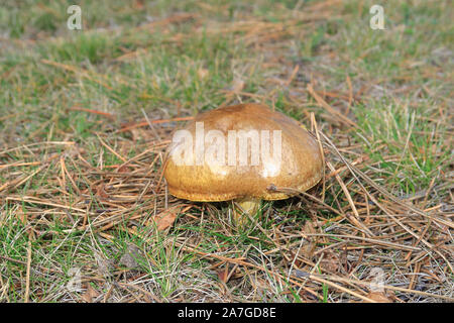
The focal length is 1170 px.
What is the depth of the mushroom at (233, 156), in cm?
70.0
